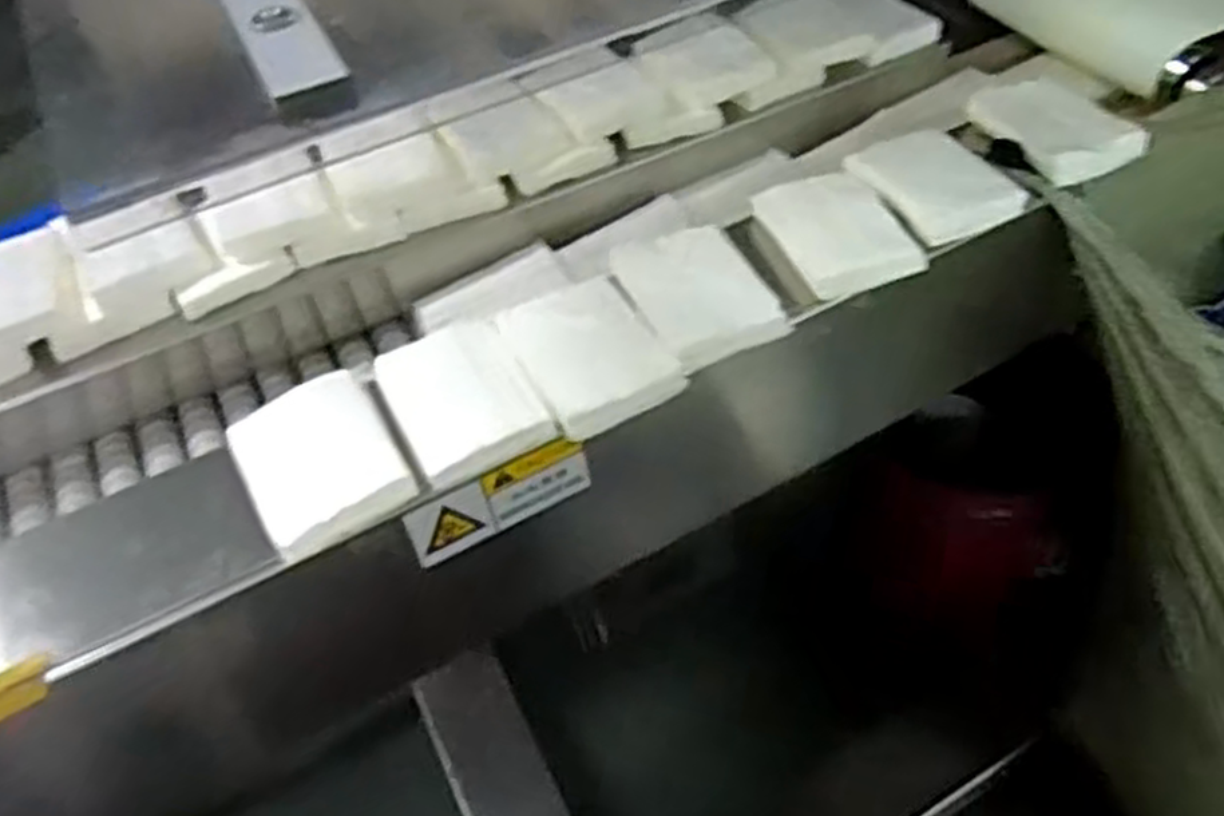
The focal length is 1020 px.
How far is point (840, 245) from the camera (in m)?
0.65
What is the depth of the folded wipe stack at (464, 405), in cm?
57.4
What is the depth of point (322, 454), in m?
0.54
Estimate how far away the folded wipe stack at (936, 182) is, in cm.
67.9
